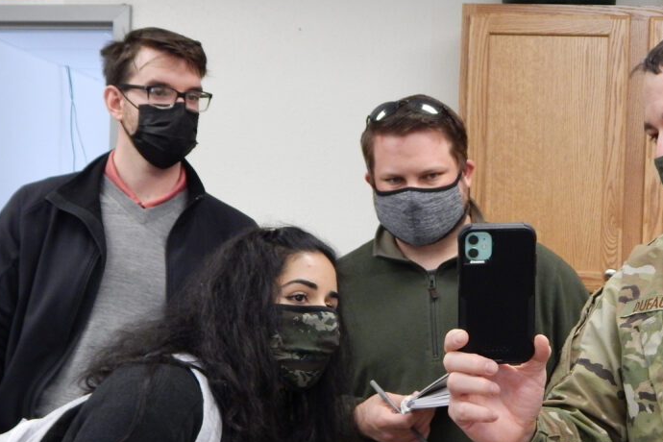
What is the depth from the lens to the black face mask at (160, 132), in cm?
217.0
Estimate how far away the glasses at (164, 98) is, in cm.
221.0
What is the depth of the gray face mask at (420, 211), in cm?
201.0
